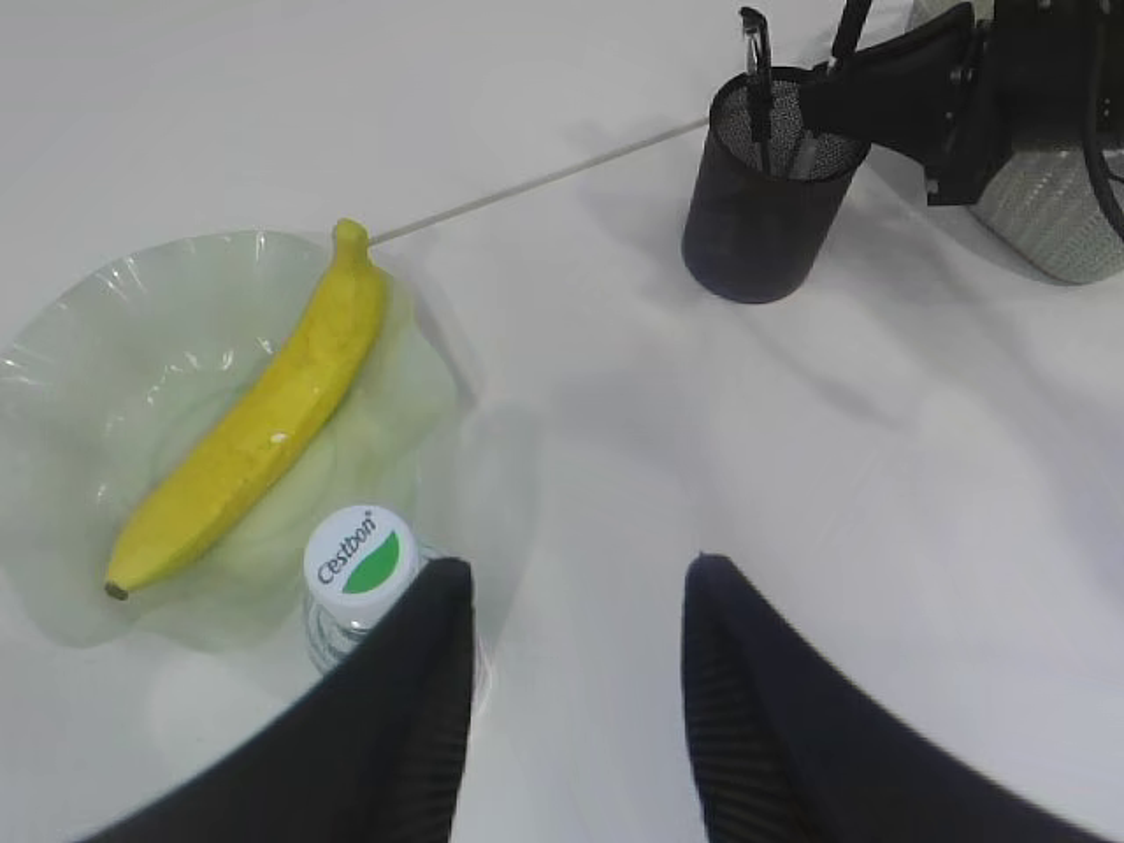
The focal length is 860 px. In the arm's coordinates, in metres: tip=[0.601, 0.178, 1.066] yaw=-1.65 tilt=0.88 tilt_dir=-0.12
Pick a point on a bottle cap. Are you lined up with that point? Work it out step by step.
Bottle cap: at (366, 559)
Going straight down, the gripper lands at: (536, 800)
Offset right in the image ≈ -0.053 m
Offset up in the image ≈ 0.048 m
Image right, in the arm's axes = (cos(yaw), sin(yaw)) = (cos(-1.65), sin(-1.65)) = (-0.079, -0.997)
Image up, in the arm's axes = (-sin(yaw), cos(yaw)) = (0.997, -0.079)
Move = offset right · image right + offset up · image up = -0.053 · (-0.079, -0.997) + 0.048 · (0.997, -0.079) = (0.052, 0.049) m
Target = tip + move = (0.601, 0.178) + (0.052, 0.049) = (0.653, 0.227) m
Distance to move = √(0.052² + 0.049²) = 0.071 m
Lined up (within 0.02 m)? 0.071 ≥ 0.02, so no
